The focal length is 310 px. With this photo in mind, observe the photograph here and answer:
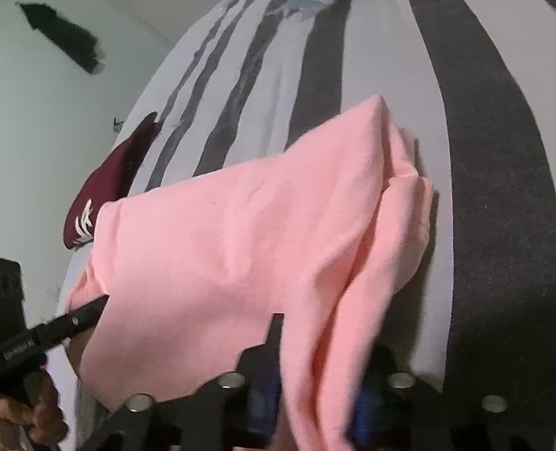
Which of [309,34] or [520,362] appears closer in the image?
[520,362]

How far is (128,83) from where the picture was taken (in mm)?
1832

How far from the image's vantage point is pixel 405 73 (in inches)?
5.86

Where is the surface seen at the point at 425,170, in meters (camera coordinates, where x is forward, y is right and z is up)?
(0.115, 0.060, 0.024)

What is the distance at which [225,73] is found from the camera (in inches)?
13.32

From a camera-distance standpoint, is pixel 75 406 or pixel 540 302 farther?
pixel 75 406

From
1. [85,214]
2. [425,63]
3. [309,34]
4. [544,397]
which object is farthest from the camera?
[85,214]

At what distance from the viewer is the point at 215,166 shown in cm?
23.7

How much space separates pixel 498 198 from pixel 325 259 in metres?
0.068

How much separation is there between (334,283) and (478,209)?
0.198 ft

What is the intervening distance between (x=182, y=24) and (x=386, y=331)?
2.467m

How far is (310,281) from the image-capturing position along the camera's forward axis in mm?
90

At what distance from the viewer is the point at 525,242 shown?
0.254 feet

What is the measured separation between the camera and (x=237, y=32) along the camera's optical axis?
40.5cm

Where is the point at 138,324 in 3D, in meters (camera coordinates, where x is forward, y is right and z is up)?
(0.159, -0.082, -0.055)

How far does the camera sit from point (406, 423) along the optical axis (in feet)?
0.178

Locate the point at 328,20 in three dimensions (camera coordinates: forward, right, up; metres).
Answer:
(0.248, 0.042, 0.202)

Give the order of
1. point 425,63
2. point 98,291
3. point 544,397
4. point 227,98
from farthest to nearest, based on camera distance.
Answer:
point 227,98
point 98,291
point 425,63
point 544,397

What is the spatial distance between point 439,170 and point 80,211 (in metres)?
0.515

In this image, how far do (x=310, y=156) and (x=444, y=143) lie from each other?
5.8 cm

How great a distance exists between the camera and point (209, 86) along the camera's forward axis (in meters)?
0.350

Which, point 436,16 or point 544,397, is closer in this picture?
point 544,397

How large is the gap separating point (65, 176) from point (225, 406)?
6.391 feet
